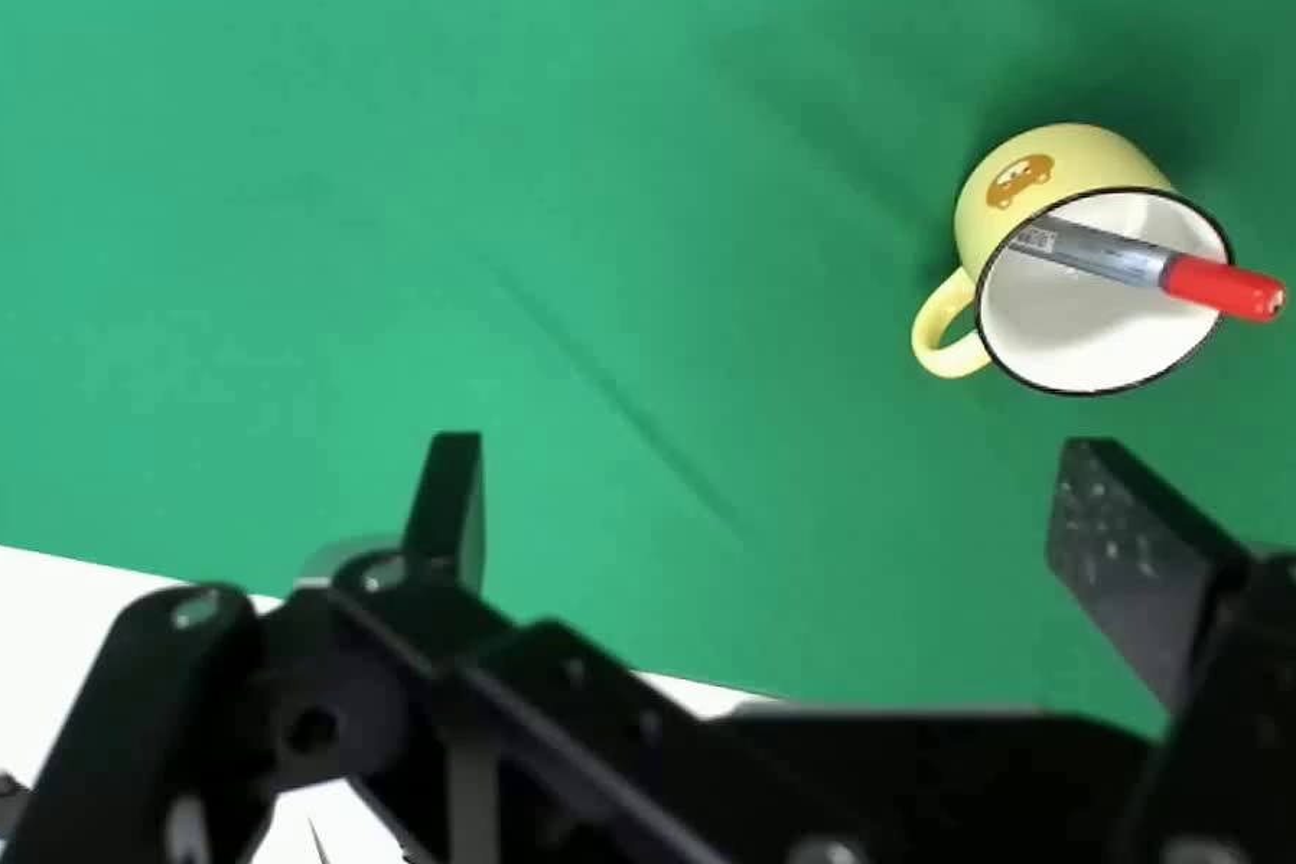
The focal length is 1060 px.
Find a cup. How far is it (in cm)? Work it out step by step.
Position in the image: (1086, 335)
Endpoints: (1050, 391), (1106, 130)
Apparent span = √((1106 - 1050)² + (391 - 130)²) = 267 px
Actual span ≈ 11.3 cm
Distance = focal length × actual span / apparent span = 1060 × 11.3 / 267 = 44.9 cm
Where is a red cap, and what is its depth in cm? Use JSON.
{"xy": [1240, 292], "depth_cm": 39.5}
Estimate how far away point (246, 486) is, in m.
0.657
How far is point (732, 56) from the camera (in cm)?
47.4
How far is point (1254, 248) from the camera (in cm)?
49.6
